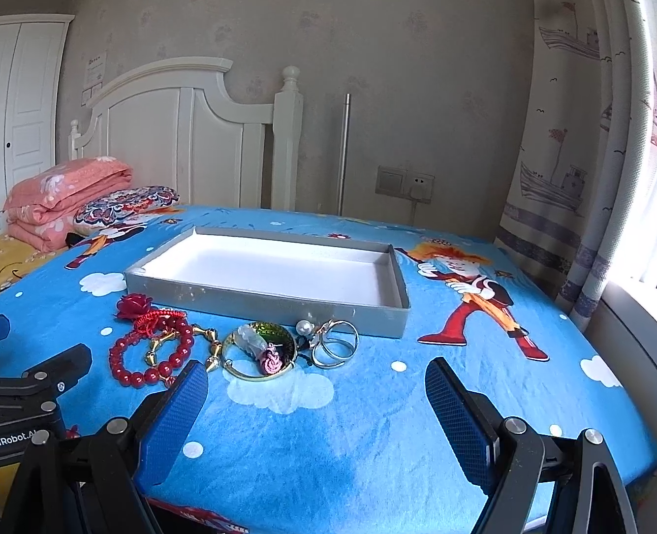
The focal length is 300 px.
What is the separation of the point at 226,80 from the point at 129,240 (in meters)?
0.81

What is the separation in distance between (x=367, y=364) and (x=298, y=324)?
0.07 meters

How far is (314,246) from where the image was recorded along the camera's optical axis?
0.42 meters

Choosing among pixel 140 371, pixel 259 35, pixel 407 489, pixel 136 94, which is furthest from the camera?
pixel 136 94

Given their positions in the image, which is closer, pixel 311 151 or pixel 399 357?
pixel 399 357

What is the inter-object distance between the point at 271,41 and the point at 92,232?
856 mm

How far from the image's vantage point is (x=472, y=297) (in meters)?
0.36

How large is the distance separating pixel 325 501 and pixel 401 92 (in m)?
0.96

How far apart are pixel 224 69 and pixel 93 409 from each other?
1.12 meters

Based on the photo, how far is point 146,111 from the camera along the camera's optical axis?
3.352ft

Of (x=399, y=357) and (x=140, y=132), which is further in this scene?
(x=140, y=132)

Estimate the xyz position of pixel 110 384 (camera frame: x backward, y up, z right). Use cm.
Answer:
(-17.3, -8.6, -16.4)

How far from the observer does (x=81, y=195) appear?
88.9 cm

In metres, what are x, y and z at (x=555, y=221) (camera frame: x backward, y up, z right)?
(-0.487, 0.099, 0.463)

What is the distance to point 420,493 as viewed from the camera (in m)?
0.13

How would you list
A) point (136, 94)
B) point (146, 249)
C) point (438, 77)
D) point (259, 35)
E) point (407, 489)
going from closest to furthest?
point (407, 489), point (146, 249), point (438, 77), point (259, 35), point (136, 94)

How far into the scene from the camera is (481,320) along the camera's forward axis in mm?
309

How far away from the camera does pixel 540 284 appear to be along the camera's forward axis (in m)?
0.52

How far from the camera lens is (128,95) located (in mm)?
1016

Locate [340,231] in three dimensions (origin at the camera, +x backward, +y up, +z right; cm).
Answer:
(-55.8, 6.6, 2.3)

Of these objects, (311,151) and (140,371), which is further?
(311,151)

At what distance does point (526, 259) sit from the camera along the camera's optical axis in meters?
0.54

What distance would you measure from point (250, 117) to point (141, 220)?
0.57 metres
